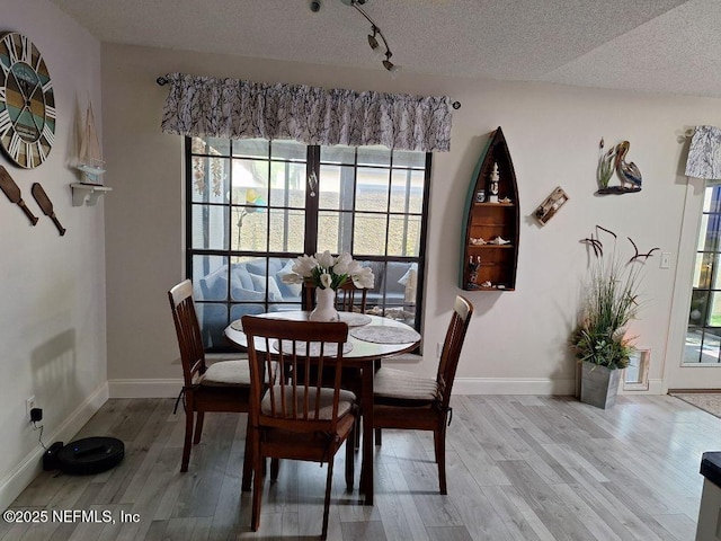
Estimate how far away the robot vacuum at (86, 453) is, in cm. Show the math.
Edge pixels: (56, 460), (125, 451)
True size ≈ 35.5 cm
Size in pixels = √((125 − 56)² + (460 − 451)²) = 70 px
Focal length ≈ 460 px
Depth = focal length × true size ÷ size in pixels = 460 × 35.5 ÷ 70 = 233.3 cm
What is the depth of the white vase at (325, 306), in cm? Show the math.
Edge pixels: (327, 287), (327, 322)
True size ≈ 18.3 cm
Size in pixels = 322 − 287 = 35 px
Depth = focal length × true size ÷ size in pixels = 460 × 18.3 ÷ 35 = 240.5 cm
